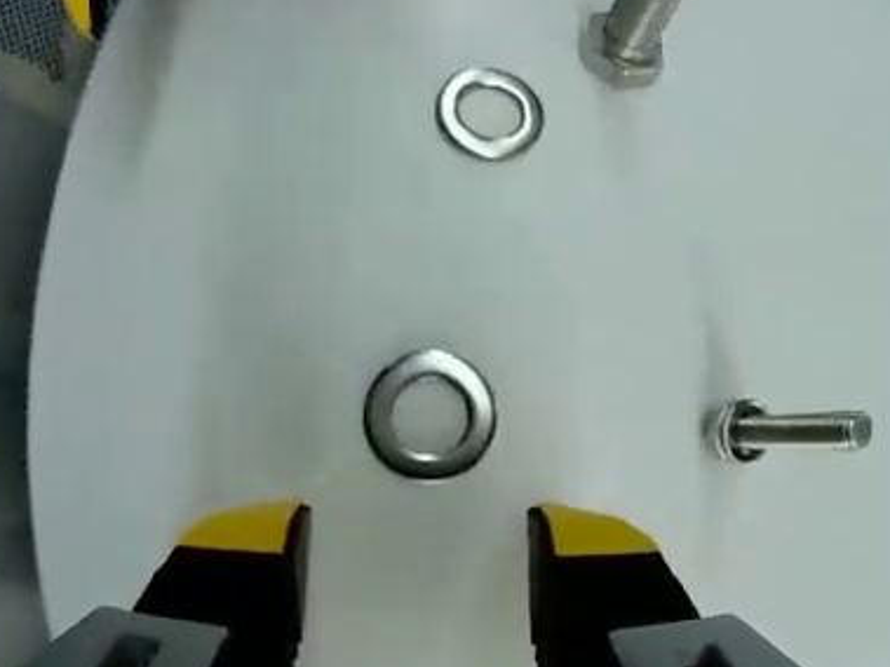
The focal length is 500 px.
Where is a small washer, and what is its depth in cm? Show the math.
Location: (430, 362)
Endpoints: (383, 369), (475, 461)
Size in pixels = sqrt((475 - 383)^2 + (461 - 369)^2) = 130 px
Physical size: about 3.6 cm
Distance = focal length * physical size / size in pixels = 500 * 3.6 / 130 = 13.8 cm
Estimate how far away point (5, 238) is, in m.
0.172
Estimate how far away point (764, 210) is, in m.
0.145
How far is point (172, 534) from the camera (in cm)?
12.8
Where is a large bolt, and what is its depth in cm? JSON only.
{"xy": [623, 36], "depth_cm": 14.0}
